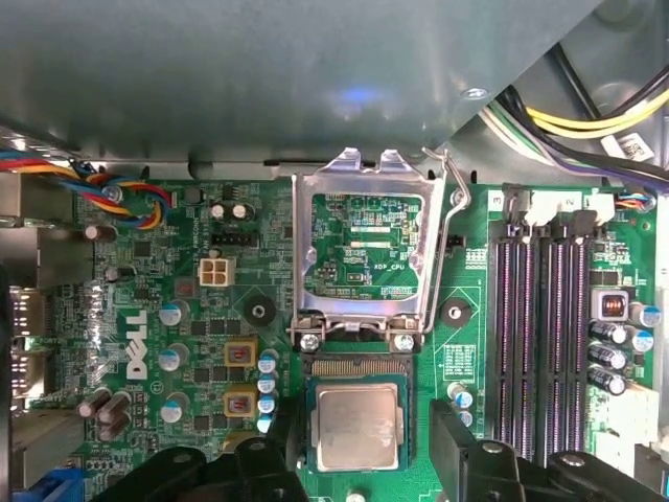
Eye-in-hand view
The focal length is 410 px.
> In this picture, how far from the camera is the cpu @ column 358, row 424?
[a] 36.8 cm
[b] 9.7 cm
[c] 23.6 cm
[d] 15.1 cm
[d] 15.1 cm
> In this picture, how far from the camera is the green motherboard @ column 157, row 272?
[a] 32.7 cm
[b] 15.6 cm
[b] 15.6 cm
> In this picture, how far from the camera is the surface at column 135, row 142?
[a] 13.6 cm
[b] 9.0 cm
[a] 13.6 cm
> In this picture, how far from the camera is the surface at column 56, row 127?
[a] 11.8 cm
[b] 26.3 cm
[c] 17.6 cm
[a] 11.8 cm
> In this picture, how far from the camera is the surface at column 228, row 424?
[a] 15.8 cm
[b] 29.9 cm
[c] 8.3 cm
[a] 15.8 cm
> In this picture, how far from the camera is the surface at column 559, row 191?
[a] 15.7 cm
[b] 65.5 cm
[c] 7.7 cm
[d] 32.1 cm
[a] 15.7 cm
